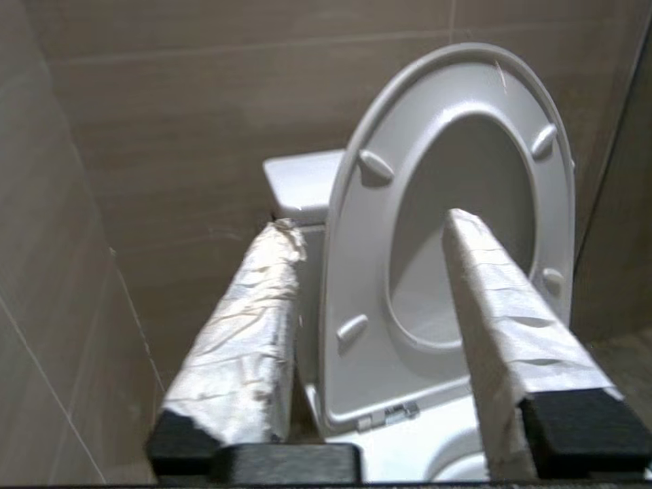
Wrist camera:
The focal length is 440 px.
<question>From where this photo was taken, how far away is the spot at pixel <377, 320> in cm? A rough figure will do. Write numbers in words.</question>
<answer>Fifty-five centimetres.</answer>
<question>Relative to the spot at pixel <380, 250>, how far back does the spot at pixel <103, 288> sit in cm? A rough figure will do. Write numbers in words.</question>
<answer>Sixteen centimetres.</answer>
<question>What is the direct line distance between the spot at pixel <564, 230> and the spot at pixel <377, 320> in cm? A rough figure will do. Write numbers in words.</question>
<answer>Twenty-eight centimetres.</answer>
